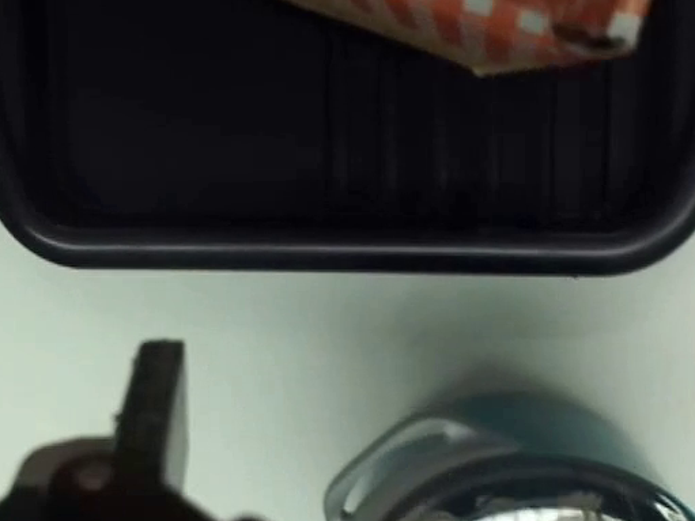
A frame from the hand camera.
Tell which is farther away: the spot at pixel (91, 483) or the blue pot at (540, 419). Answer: blue pot at (540, 419)
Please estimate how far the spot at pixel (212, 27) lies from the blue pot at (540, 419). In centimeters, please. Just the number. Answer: 17.1
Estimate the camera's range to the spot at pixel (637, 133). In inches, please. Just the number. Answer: 13.4
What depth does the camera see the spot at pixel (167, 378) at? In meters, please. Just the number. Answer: 0.140
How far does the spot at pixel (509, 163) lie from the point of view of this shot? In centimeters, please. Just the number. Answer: 34.6
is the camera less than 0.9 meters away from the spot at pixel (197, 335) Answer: Yep.
